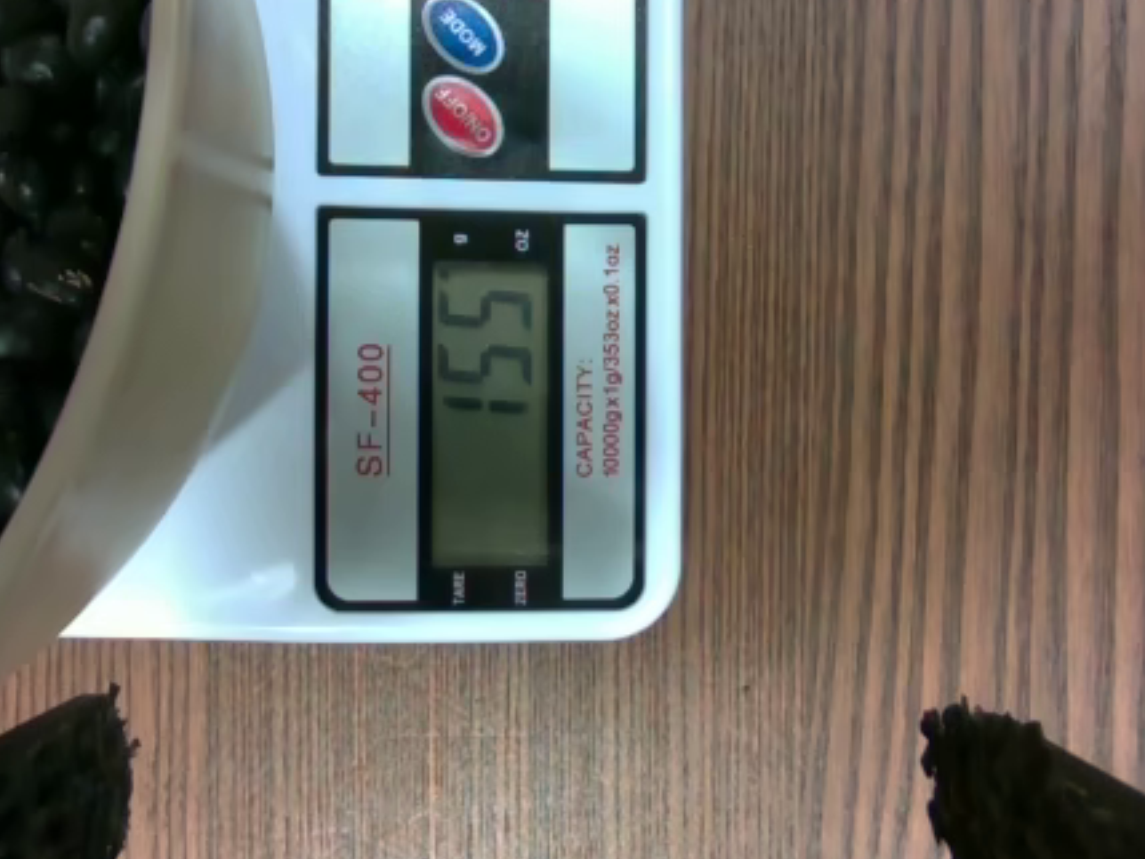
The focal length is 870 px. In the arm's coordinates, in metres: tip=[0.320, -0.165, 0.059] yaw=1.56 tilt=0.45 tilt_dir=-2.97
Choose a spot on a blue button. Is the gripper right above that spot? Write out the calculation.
Blue button: at (465, 22)
Going straight down, the gripper lands at: (574, 635)
Error right in the picture ≈ -0.019 m
Error up in the picture ≈ 0.105 m
Picture right, in the arm's axes = (cos(yaw), sin(yaw)) = (cos(1.56), sin(1.56)) = (0.011, 1.000)
Picture up, in the arm's axes = (-sin(yaw), cos(yaw)) = (-1.000, 0.011)
Move = error right × picture right + error up × picture up = -0.019 × (0.011, 1.000) + 0.105 × (-1.000, 0.011) = (-0.105, -0.018) m
Target = tip + move = (0.320, -0.165) + (-0.105, -0.018) = (0.215, -0.183) m
Distance to move = √((-0.105)² + (-0.018)²) = 0.107 m
Lined up (within 0.02 m)? 0.107 ≥ 0.02, so no
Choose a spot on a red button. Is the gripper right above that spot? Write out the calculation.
Red button: at (460, 116)
Going straight down, the gripper lands at: (574, 635)
Error right in the picture ≈ -0.020 m
Error up in the picture ≈ 0.089 m
Picture right, in the arm's axes = (cos(yaw), sin(yaw)) = (cos(1.56), sin(1.56)) = (0.011, 1.000)
Picture up, in the arm's axes = (-sin(yaw), cos(yaw)) = (-1.000, 0.011)
Move = error right × picture right + error up × picture up = -0.020 × (0.011, 1.000) + 0.089 × (-1.000, 0.011) = (-0.089, -0.019) m
Target = tip + move = (0.320, -0.165) + (-0.089, -0.019) = (0.231, -0.184) m
Distance to move = √((-0.089)² + (-0.019)²) = 0.091 m
Lined up (within 0.02 m)? 0.091 ≥ 0.02, so no
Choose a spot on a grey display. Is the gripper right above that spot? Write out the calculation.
Grey display: at (492, 398)
Going straight down, the gripper lands at: (574, 635)
Error right in the picture ≈ -0.014 m
Error up in the picture ≈ 0.041 m
Picture right, in the arm's axes = (cos(yaw), sin(yaw)) = (cos(1.56), sin(1.56)) = (0.011, 1.000)
Picture up, in the arm's axes = (-sin(yaw), cos(yaw)) = (-1.000, 0.011)
Move = error right × picture right + error up × picture up = -0.014 × (0.011, 1.000) + 0.041 × (-1.000, 0.011) = (-0.041, -0.014) m
Target = tip + move = (0.320, -0.165) + (-0.041, -0.014) = (0.279, -0.179) m
Distance to move = √((-0.041)² + (-0.014)²) = 0.043 m
Lined up (within 0.02 m)? 0.043 ≥ 0.02, so no
